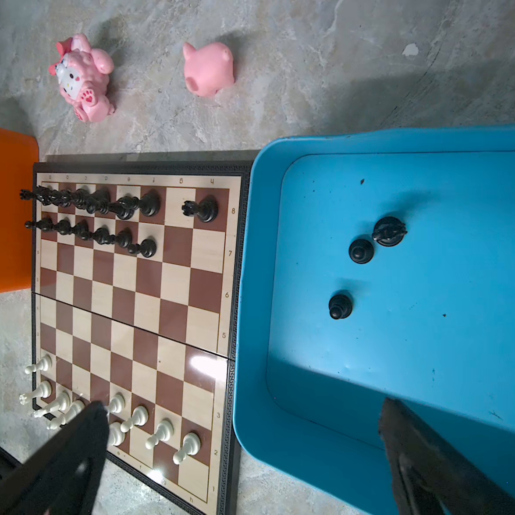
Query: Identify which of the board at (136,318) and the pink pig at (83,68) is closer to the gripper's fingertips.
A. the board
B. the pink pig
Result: A.
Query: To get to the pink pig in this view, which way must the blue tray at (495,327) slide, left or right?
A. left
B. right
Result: A.
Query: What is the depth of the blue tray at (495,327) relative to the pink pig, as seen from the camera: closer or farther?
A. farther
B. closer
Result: B.
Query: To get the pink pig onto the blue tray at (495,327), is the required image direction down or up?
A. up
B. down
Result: B.
